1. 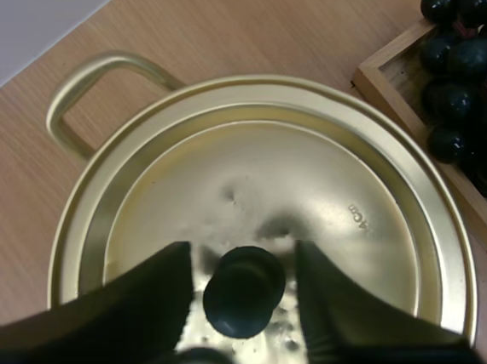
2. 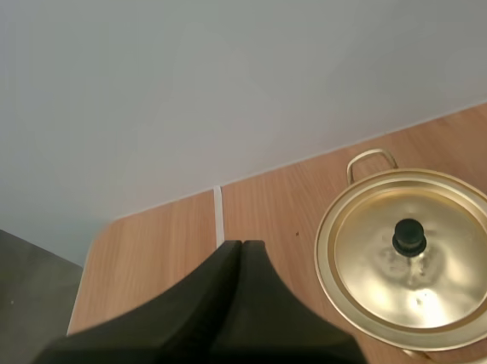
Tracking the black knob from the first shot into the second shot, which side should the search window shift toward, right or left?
Right
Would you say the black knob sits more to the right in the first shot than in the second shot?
No
